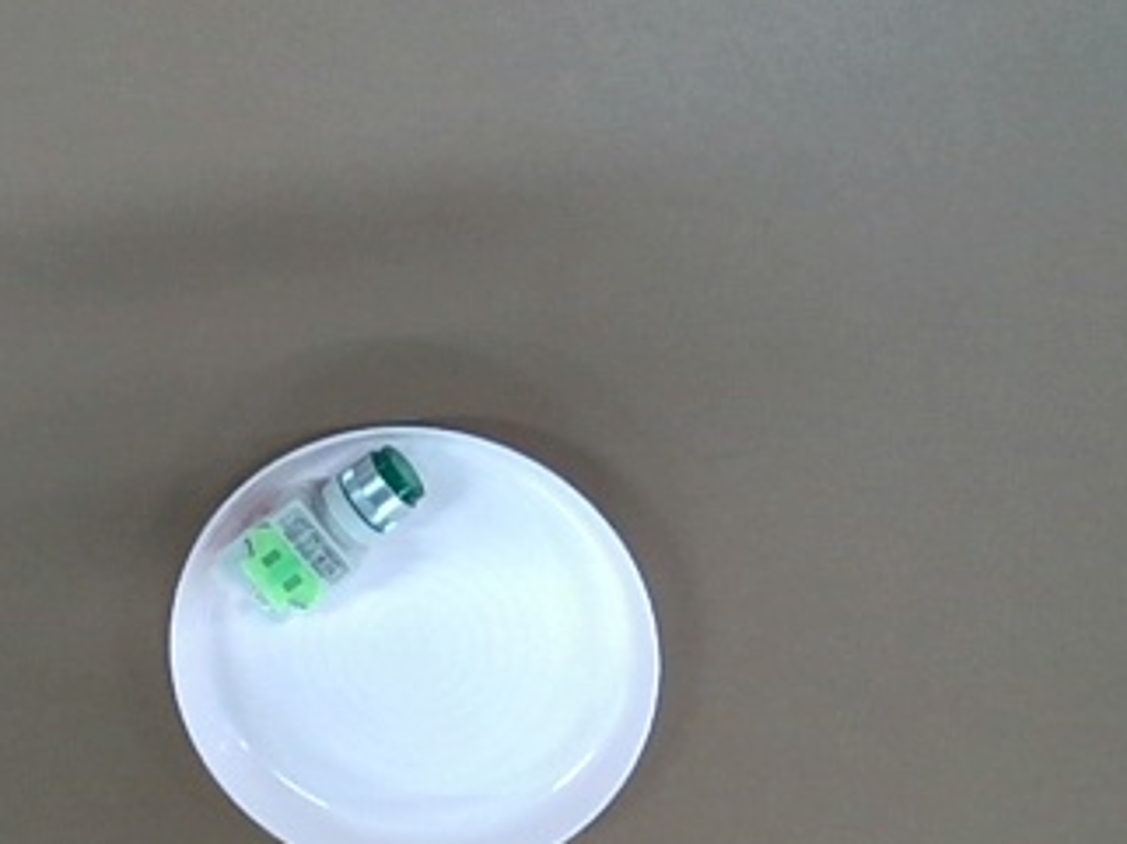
From the image, the width of the pink plate is estimated at 185mm.
